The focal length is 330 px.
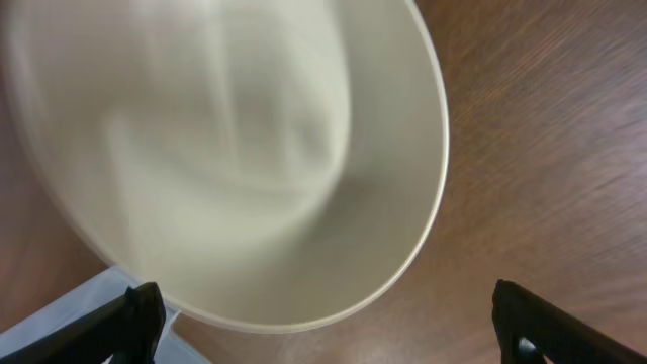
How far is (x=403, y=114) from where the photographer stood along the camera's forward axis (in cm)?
15.2

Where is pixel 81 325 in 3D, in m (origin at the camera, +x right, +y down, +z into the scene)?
(-0.052, 0.031, 0.070)

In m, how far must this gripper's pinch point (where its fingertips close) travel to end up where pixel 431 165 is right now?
0.08

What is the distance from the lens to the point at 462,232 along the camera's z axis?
0.18 metres

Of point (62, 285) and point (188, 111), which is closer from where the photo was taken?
point (188, 111)

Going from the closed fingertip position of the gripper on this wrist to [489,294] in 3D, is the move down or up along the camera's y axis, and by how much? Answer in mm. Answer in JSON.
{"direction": "down", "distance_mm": 32}

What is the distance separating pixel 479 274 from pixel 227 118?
17.0 cm

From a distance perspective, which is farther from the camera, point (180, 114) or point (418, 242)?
point (180, 114)

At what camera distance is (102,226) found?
0.601 feet

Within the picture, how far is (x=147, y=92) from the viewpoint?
0.19 m

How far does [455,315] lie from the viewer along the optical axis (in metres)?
0.20

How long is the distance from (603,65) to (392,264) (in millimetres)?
122

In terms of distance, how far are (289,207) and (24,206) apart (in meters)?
0.24

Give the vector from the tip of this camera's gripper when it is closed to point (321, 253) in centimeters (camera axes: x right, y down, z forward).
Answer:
(0.1, 0.8, 10.1)

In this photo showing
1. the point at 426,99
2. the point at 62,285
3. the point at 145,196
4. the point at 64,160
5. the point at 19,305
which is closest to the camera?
the point at 426,99

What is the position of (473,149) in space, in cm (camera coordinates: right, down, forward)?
(7.5, -1.6, 16.1)

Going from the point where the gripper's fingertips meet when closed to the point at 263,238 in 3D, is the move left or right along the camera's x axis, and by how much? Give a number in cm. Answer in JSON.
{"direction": "left", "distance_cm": 3.6}

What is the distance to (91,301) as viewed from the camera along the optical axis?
29.0 centimetres

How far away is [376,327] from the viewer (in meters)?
0.22

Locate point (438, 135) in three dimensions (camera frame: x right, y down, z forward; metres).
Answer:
(0.050, -0.019, 0.139)

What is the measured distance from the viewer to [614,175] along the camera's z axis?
0.15 metres

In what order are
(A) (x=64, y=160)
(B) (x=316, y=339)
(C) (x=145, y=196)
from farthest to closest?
(B) (x=316, y=339) > (C) (x=145, y=196) > (A) (x=64, y=160)

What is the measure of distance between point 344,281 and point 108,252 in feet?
0.43

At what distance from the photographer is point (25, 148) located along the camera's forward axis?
9.57 inches

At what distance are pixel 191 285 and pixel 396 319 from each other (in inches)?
5.19

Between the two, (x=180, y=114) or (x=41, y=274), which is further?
(x=41, y=274)

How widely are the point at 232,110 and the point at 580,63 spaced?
167 mm
